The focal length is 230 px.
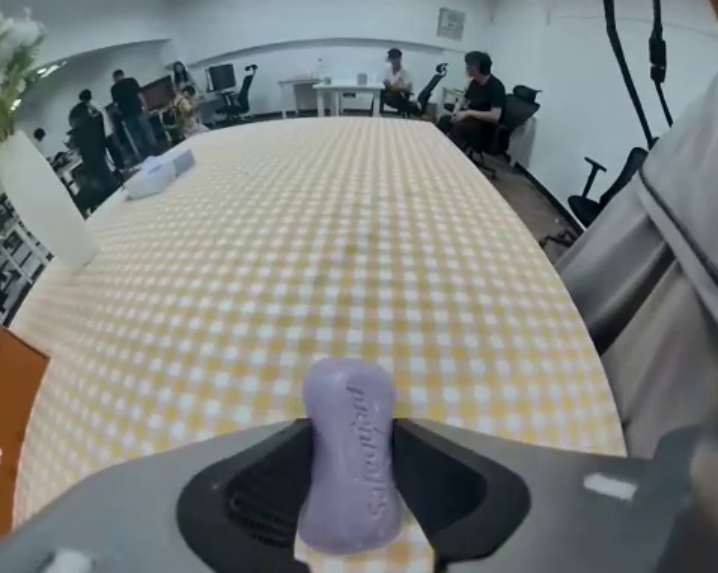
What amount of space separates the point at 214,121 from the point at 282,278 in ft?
20.420

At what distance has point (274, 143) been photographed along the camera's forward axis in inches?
17.87

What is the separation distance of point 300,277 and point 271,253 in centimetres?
4.7

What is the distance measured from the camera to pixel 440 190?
1.016 ft

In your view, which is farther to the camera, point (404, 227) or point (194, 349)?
point (404, 227)

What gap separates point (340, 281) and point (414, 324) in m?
0.070

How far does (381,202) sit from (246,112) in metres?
5.530

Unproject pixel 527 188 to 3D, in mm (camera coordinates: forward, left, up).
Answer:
(2378, -2067, 1246)

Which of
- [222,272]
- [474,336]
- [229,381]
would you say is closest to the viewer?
[229,381]

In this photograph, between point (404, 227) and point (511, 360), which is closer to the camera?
point (511, 360)

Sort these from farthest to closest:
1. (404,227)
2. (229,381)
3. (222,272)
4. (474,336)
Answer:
(404,227)
(222,272)
(474,336)
(229,381)

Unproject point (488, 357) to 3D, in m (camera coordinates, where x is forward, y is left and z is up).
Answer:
(0.151, -0.097, -0.051)

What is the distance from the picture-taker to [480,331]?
0.165 m

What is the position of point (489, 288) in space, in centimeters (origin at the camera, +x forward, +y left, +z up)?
(19.4, -12.0, 0.0)

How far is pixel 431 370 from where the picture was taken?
0.144m

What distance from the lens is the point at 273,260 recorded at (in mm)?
206

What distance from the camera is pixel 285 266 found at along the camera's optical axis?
0.659 ft

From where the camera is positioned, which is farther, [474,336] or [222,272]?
[222,272]

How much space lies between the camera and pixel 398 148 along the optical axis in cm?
42.8

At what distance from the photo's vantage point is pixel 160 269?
0.661 ft

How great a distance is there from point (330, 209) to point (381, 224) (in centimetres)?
6.5

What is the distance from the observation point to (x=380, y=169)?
347mm

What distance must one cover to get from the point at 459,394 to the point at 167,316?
0.803 ft
